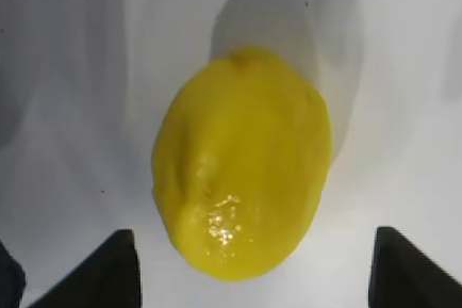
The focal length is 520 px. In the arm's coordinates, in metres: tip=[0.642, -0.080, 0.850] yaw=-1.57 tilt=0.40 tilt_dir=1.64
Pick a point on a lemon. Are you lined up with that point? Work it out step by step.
Lemon: at (241, 162)
Where the gripper would land: (285, 210)
Gap right in the picture ≈ -0.012 m
Gap up in the picture ≈ 0.013 m
Picture right, in the arm's axes = (cos(yaw), sin(yaw)) = (cos(-1.57), sin(-1.57)) = (0.001, -1.000)
Picture up, in the arm's axes = (-sin(yaw), cos(yaw)) = (1.000, 0.001)
Move = gap right · picture right + gap up · picture up = -0.012 · (0.001, -1.000) + 0.013 · (1.000, 0.001) = (0.013, 0.012) m
New position = tip + move = (0.642, -0.080) + (0.013, 0.012) = (0.655, -0.068) m
Distance to move = √(0.013² + 0.012²) = 0.018 m
Lined up (within 0.02 m)? 0.018 < 0.02, so yes
